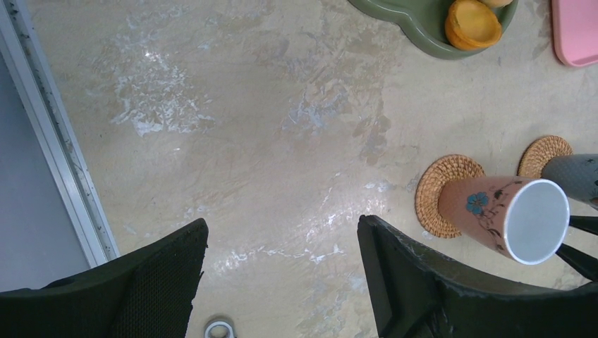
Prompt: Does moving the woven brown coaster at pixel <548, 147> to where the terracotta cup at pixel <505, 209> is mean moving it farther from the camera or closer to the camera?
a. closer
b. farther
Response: a. closer

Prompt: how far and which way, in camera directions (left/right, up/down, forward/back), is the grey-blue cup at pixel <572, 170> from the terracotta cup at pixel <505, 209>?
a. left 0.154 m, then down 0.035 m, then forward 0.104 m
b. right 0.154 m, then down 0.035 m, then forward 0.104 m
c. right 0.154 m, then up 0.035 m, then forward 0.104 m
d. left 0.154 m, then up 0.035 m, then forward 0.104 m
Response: c. right 0.154 m, then up 0.035 m, then forward 0.104 m

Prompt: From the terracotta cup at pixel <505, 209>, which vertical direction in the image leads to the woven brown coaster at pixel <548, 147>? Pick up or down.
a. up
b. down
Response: a. up

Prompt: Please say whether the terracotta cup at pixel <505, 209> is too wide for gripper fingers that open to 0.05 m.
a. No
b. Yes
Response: b. Yes

